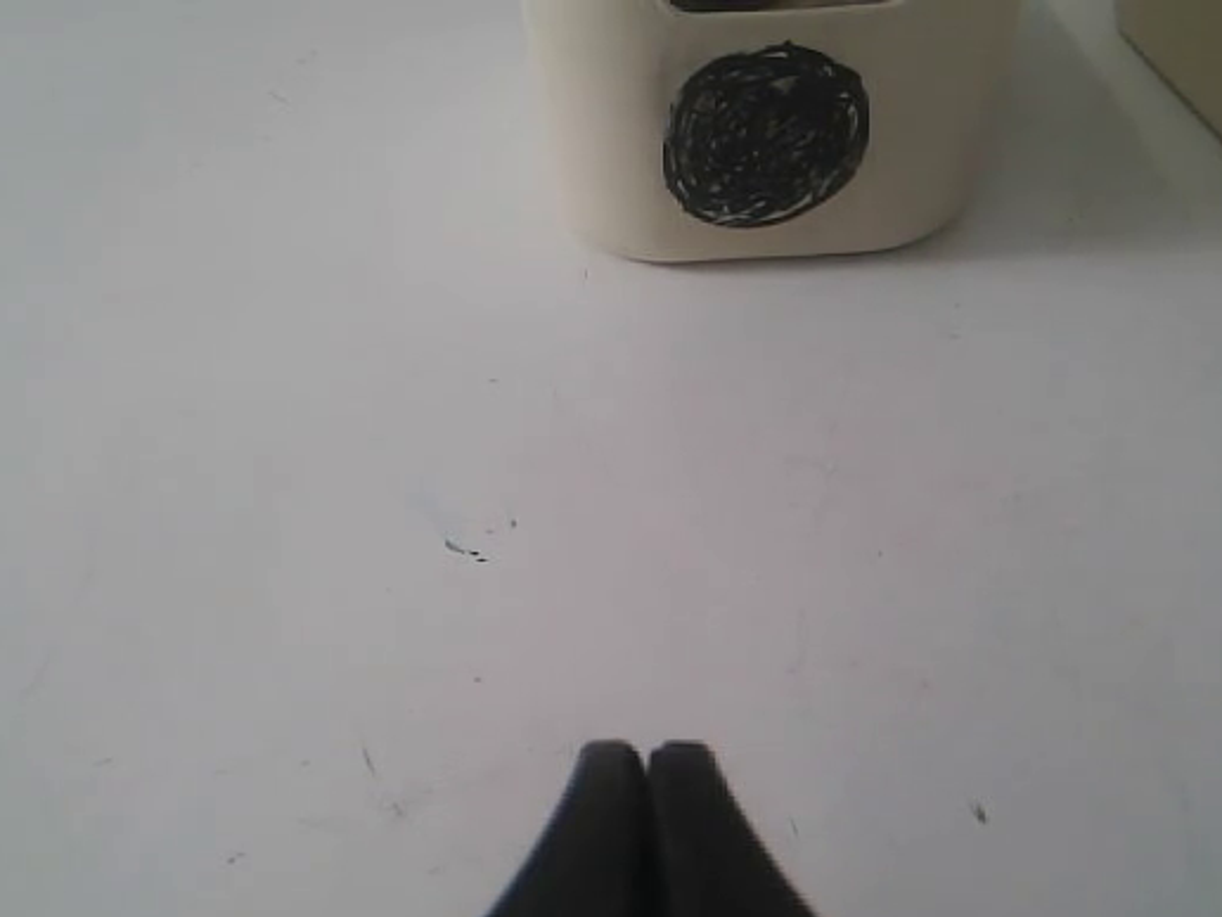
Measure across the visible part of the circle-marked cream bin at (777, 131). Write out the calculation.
Actual size ~ 14.9 cm
Opposite edges: (550, 130), (983, 130)
Size in pixels = 983 - 550 = 433 px
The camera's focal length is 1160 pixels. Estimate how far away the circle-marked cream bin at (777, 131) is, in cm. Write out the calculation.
Depth = focal length * actual size / size in pixels = 1160 * 14.9 / 433 = 39.9 cm
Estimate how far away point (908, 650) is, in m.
0.29
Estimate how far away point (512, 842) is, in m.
0.26
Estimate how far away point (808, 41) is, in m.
0.36
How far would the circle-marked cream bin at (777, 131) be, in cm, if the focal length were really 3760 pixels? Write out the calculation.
Depth = focal length * actual size / size in pixels = 3760 * 14.9 / 433 = 129.4 cm
